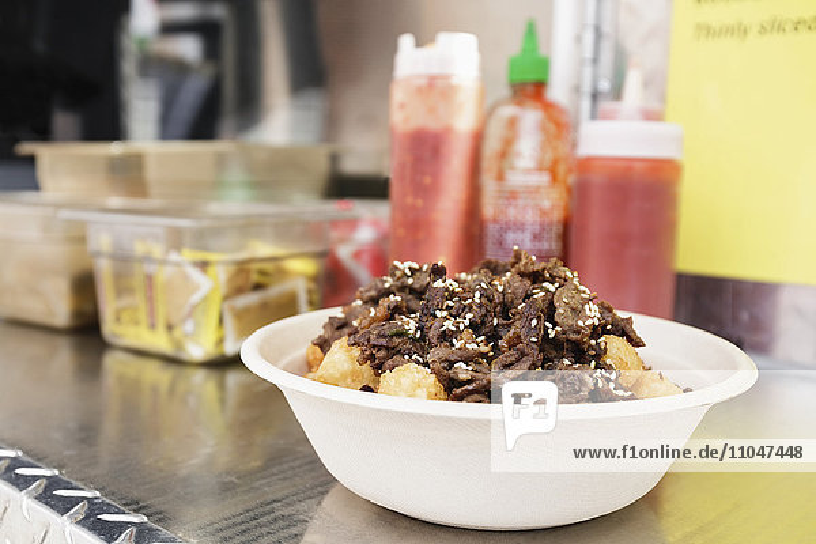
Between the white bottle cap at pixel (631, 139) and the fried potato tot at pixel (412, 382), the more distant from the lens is the white bottle cap.
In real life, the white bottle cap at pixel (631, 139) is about 5.9 cm long.
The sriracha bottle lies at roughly 70.3 cm from the camera.
